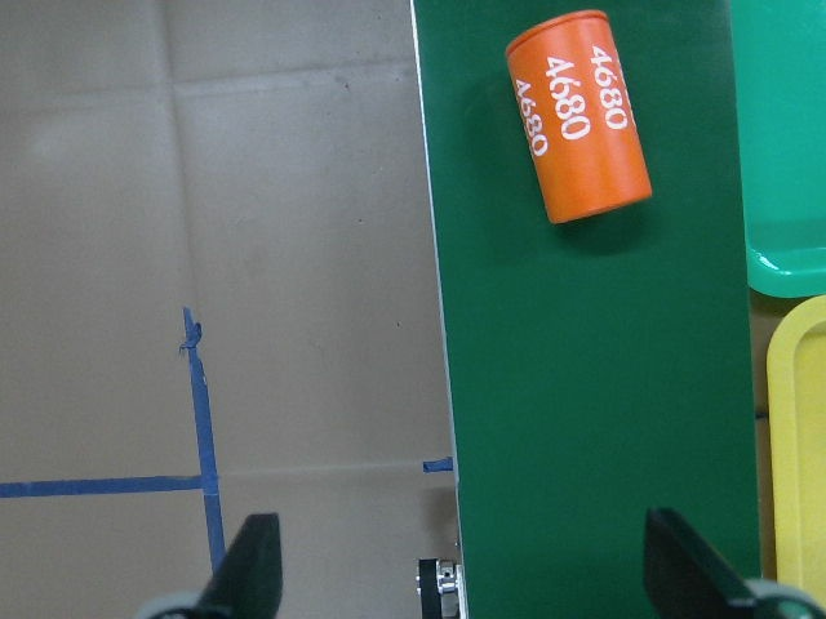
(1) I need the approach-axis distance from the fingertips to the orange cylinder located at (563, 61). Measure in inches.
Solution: The orange cylinder located at (563, 61) is 4 inches ahead.
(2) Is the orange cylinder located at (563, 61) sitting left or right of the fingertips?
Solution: My answer: right.
